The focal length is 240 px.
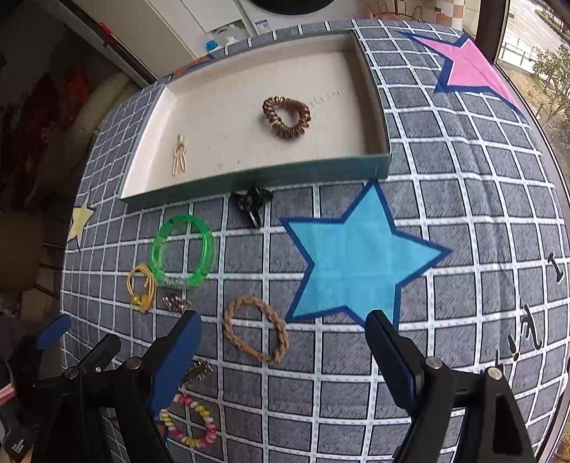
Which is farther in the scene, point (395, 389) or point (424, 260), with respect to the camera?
point (424, 260)

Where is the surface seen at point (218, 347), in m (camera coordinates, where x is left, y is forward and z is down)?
(0.057, 0.186, 0.099)

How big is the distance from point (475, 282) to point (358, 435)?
14.9cm

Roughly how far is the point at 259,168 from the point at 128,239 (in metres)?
0.204

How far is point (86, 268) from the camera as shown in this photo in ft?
0.935

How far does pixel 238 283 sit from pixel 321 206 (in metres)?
0.093

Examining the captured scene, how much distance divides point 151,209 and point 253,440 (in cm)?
27.2

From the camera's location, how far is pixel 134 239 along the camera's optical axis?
256 millimetres

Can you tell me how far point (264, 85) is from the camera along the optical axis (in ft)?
0.845

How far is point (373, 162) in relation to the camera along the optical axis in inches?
6.36

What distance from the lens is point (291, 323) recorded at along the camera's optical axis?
0.174 m

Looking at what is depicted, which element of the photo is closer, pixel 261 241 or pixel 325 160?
pixel 325 160

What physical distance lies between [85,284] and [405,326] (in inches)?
16.61

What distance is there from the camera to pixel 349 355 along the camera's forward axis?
0.154 m

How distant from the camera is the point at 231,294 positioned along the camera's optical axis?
196mm

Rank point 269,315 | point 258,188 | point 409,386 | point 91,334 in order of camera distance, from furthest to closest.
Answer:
1. point 91,334
2. point 258,188
3. point 269,315
4. point 409,386

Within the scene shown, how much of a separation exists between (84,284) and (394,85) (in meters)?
0.502

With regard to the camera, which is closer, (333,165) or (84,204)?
(333,165)

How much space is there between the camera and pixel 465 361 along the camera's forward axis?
12.3cm

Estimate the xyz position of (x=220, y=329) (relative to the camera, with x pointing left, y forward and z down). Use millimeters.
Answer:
(55, 189, 83)

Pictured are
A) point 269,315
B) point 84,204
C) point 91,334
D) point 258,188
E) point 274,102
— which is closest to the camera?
point 269,315

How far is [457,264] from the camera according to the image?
0.147 metres

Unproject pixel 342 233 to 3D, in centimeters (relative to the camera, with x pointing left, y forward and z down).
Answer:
(-4.4, 18.3, 0.1)
